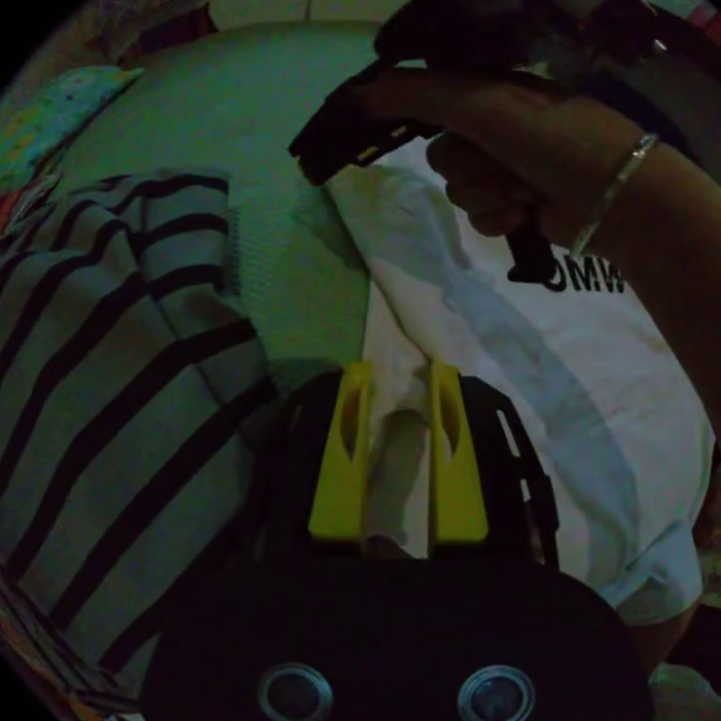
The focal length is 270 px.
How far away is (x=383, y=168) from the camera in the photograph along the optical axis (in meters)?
0.34

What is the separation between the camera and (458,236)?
34.5 cm

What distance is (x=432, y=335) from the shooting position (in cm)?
29.0

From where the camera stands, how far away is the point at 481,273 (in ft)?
1.11

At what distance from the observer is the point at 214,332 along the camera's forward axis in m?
0.18

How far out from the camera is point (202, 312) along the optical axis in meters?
0.17

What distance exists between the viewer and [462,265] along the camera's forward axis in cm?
33.6

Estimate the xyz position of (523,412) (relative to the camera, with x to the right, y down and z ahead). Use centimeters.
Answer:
(20.0, 6.1, 29.1)

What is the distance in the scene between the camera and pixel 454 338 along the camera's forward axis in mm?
302

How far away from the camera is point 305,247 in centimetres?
31.8
